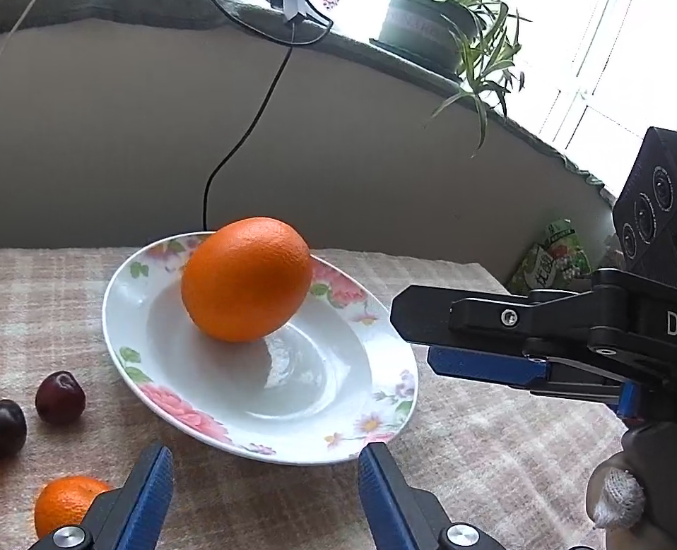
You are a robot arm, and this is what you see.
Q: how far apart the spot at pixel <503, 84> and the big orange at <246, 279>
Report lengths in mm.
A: 363 mm
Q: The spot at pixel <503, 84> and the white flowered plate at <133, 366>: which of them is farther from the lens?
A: The spot at pixel <503, 84>
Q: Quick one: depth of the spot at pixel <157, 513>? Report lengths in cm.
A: 8.7 cm
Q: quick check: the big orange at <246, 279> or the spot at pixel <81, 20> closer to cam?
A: The big orange at <246, 279>
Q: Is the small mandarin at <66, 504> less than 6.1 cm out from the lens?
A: No
